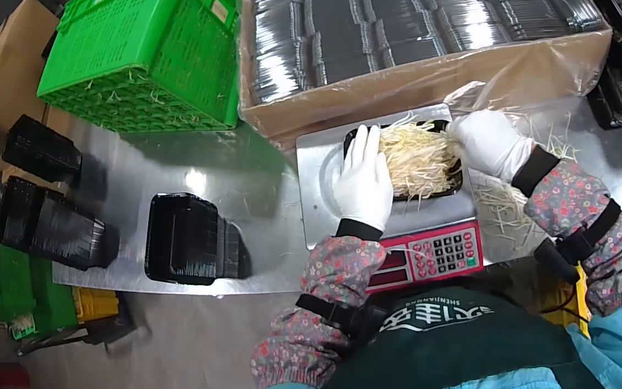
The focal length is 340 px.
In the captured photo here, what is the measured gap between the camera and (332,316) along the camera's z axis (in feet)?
1.354

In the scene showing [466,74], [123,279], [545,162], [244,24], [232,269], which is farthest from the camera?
[123,279]

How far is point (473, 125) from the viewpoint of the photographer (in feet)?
1.226

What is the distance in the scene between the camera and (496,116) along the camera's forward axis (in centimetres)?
37.4

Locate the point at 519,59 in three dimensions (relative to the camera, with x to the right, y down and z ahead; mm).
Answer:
(359, -230, 470)

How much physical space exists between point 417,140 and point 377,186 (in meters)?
0.091

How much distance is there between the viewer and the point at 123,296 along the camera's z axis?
1.738m

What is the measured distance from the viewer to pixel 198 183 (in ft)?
2.755

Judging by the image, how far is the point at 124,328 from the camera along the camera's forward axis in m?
1.686

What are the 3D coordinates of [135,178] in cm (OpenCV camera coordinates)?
(-54.0, -3.5, 93.6)

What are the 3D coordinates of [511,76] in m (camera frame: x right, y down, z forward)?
(0.362, -0.210, 0.507)

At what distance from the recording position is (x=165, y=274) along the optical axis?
655mm

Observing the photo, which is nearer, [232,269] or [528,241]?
[528,241]

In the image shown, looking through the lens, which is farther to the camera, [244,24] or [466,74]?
[244,24]

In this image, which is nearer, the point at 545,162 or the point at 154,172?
the point at 545,162

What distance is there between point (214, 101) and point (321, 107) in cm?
32.1

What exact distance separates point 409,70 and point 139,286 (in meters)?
0.867

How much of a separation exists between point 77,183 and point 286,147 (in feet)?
2.930

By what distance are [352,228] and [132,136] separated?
0.865 meters

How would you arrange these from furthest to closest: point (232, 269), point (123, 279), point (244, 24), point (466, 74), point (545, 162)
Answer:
point (123, 279) > point (232, 269) > point (244, 24) > point (466, 74) > point (545, 162)

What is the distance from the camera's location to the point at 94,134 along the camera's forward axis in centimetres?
113.1

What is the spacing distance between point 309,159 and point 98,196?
32.22 inches

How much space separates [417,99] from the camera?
1.907ft
